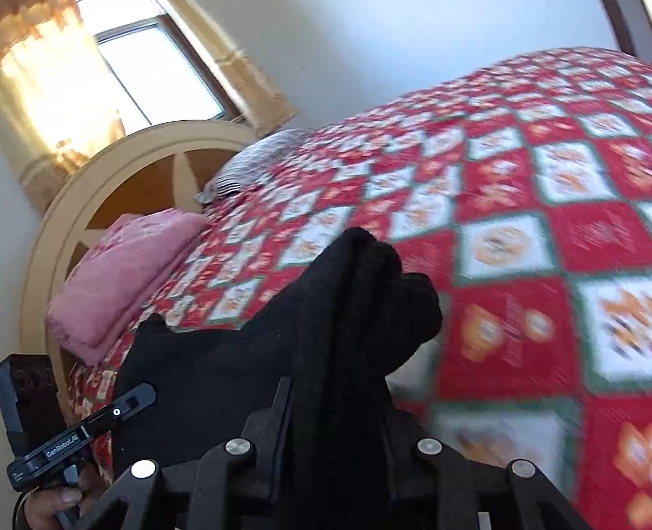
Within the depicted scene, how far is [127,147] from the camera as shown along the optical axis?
116.3 cm

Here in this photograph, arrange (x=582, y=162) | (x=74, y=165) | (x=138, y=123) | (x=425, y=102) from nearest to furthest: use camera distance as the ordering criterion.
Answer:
(x=582, y=162), (x=425, y=102), (x=74, y=165), (x=138, y=123)

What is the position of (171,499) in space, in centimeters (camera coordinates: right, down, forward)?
(-3.7, 5.4, 5.3)

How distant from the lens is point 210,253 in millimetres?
768

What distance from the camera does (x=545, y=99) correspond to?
18.31 inches

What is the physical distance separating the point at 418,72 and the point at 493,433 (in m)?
2.335

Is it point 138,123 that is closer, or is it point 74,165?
point 74,165

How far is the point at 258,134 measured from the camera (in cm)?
182.6

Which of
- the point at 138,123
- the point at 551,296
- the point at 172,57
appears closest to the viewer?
the point at 551,296

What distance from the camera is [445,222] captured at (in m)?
0.334

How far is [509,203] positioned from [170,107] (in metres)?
1.883

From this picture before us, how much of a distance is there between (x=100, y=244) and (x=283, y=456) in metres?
1.113

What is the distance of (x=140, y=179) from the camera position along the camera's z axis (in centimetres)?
121.5

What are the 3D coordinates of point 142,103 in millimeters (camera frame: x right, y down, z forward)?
(-1001, -924, 1379)

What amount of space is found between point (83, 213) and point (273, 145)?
899 millimetres

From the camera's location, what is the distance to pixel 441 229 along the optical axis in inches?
12.92

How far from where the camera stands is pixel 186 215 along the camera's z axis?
3.188 ft

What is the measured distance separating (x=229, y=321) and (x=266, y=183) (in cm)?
74.1

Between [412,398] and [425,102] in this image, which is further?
[425,102]

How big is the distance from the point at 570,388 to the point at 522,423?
0.117ft

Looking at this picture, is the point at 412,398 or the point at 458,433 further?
the point at 412,398

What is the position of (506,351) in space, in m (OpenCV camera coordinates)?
(0.117, 0.053, 0.176)

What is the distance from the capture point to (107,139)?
3.644ft
